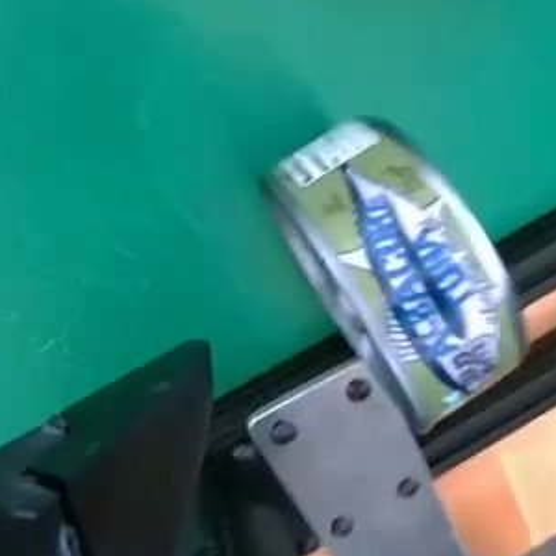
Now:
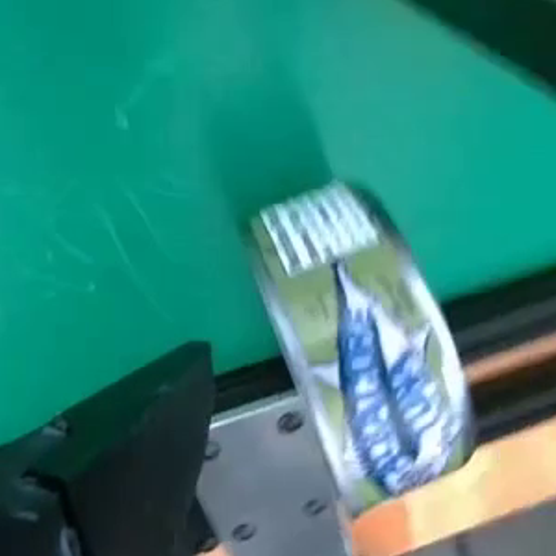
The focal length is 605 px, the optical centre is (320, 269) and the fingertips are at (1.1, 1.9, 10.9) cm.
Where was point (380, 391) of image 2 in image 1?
[410, 266]
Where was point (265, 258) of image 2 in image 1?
[283, 198]
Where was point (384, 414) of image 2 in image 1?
[420, 289]
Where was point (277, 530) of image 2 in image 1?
[375, 521]
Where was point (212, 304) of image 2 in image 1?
[262, 288]
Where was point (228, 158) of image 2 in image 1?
[243, 137]
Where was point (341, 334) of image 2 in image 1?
[361, 222]
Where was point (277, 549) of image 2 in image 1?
[380, 544]
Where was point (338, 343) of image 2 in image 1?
[359, 230]
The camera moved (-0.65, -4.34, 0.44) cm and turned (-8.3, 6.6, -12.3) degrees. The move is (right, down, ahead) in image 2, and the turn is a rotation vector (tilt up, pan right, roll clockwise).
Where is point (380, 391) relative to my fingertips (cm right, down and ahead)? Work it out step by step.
Match in image 1: (410, 266)
Lens distortion: small
Without the rotation = (410, 266) rotated by (8.3, -6.6, 12.3) degrees = (349, 191)
Shift in y = 191 - 391 = -200 px
Pixels from centre = 191 - 269 = -78 px
Depth = (focal length * move down - pixels from centre * move ahead) / shift = (605 * (-4.34) - (-78) * 0.44) / (-200) = (-2625.7 - (-34.32)) / (-200) = -2591.38 / (-200) = 13.0 cm
Right of the camera = (x - centre x) * depth / focal length = (380 - 320) * 13.0 / 605 = 1.3 cm
Down from the camera = (y - centre y) * depth / focal length = (391 - 269) * 13.0 / 605 = 2.6 cm
From the fingertips = (right, down, depth) - fingertips = (1.3, 2.6, 13.0) - (1.1, 1.9, 10.9) = (0.2, 0.7, 2.1) cm
Between the fingers? no
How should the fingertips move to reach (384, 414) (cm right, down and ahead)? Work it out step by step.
Match in image 1: (420, 289)
Lens distortion: small
Without the rotation = (420, 289) rotated by (8.3, -6.6, 12.3) degrees = (353, 215)
Shift in y = 215 - 414 = -199 px
Pixels from centre = 215 - 269 = -54 px
Depth = (focal length * move down - pixels from centre * move ahead) / shift = (605 * (-4.34) - (-54) * 0.44) / (-199) = (-2625.7 - (-23.76)) / (-199) = -2601.94 / (-199) = 13.1 cm
Right of the camera = (x - centre x) * depth / focal length = (384 - 320) * 13.1 / 605 = 1.4 cm
Down from the camera = (y - centre y) * depth / focal length = (414 - 269) * 13.1 / 605 = 3.1 cm
From the fingertips = (right, down, depth) - fingertips = (1.4, 3.1, 13.1) - (1.1, 1.9, 10.9) = (0.3, 1.2, 2.2) cm
Between the fingers? no
